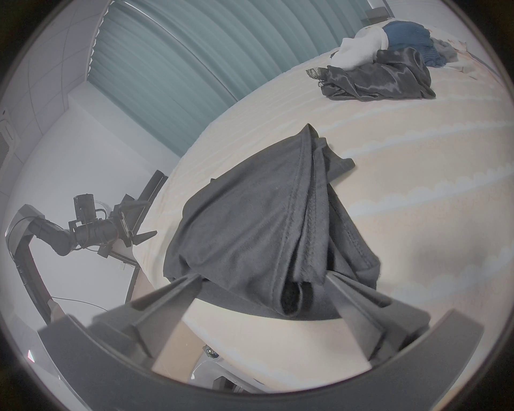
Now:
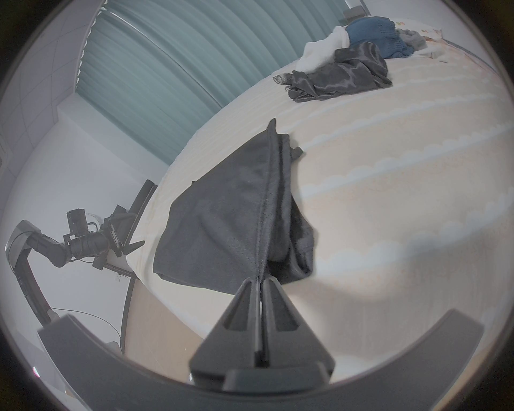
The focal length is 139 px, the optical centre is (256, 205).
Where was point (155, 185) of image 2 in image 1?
[165, 176]
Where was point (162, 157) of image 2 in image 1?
[173, 149]
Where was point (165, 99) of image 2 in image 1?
[179, 89]
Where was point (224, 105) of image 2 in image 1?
[240, 98]
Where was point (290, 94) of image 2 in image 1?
[323, 90]
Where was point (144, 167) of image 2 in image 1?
[154, 157]
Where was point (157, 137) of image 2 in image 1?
[169, 128]
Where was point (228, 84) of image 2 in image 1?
[244, 78]
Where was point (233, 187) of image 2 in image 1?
[270, 194]
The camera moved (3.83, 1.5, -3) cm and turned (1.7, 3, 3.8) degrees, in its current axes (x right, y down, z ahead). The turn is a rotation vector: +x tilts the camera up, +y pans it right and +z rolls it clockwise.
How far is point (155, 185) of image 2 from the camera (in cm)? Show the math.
Same point in image 1: (165, 176)
Lens distortion: too large to triangulate
Estimated depth ≈ 210.7 cm
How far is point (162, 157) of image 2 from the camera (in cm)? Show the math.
Same point in image 1: (173, 149)
Lens distortion: too large to triangulate
Estimated depth ≈ 215.6 cm
